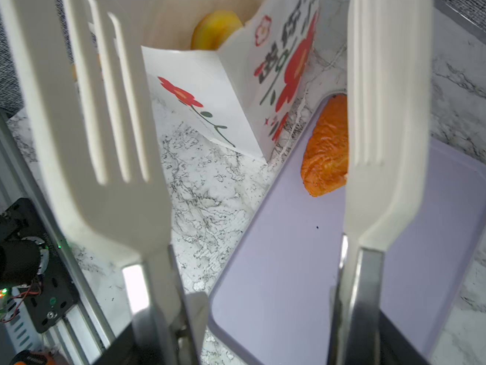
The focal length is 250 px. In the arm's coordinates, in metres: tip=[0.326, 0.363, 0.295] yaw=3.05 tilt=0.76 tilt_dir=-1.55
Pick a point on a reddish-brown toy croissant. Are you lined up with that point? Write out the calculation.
Reddish-brown toy croissant: pixel (325, 149)
Where the gripper would land, going straight down: (281, 250)
Offset right in the image ≈ 0.066 m
Offset up in the image ≈ 0.125 m
Image right, in the arm's axes = (cos(yaw), sin(yaw)) = (cos(3.05), sin(3.05)) = (-0.996, 0.091)
Image up, in the arm's axes = (-sin(yaw), cos(yaw)) = (-0.091, -0.996)
Move = offset right × image right + offset up × image up = 0.066 × (-0.996, 0.091) + 0.125 × (-0.091, -0.996) = (-0.077, -0.118) m
Goal = tip + move = (0.326, 0.363) + (-0.077, -0.118) = (0.249, 0.245) m
Distance to move = √((-0.077)² + (-0.118)²) = 0.141 m
Lined up (within 0.02 m)? 0.141 ≥ 0.02, so no
